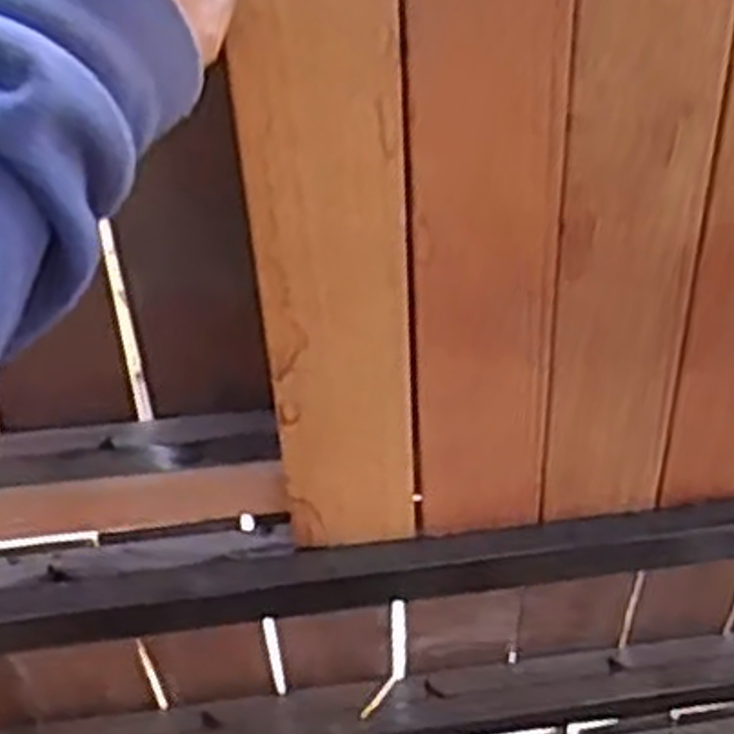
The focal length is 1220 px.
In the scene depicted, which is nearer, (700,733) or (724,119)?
(724,119)

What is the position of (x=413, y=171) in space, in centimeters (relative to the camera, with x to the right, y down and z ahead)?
(2.0, -8.1, 51.9)

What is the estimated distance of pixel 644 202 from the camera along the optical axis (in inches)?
21.29

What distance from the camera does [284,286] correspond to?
1.795 ft

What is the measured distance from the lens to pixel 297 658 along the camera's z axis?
81.0cm

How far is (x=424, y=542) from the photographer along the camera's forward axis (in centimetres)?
67.4

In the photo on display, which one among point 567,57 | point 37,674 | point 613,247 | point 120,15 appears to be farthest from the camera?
point 37,674

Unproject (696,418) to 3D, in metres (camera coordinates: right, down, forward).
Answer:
(0.174, 0.027, 0.632)

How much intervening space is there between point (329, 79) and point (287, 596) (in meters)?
0.319

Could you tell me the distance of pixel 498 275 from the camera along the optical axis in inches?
21.90

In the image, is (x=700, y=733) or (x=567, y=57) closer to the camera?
(x=567, y=57)

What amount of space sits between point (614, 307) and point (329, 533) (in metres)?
0.198

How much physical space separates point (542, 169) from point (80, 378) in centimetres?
28.5

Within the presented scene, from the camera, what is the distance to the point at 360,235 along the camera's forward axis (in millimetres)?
532

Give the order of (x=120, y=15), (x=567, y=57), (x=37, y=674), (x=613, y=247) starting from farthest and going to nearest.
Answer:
(x=37, y=674), (x=613, y=247), (x=567, y=57), (x=120, y=15)

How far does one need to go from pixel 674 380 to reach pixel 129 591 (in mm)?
309

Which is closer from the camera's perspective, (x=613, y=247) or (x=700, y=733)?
(x=613, y=247)

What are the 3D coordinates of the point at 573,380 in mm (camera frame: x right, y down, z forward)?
(103, 7, 606)

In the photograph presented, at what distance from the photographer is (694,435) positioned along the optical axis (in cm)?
64.1

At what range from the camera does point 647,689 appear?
2.757 ft

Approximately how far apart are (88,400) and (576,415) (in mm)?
263

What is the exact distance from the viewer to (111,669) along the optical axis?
2.554 feet

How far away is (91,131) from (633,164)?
0.866ft
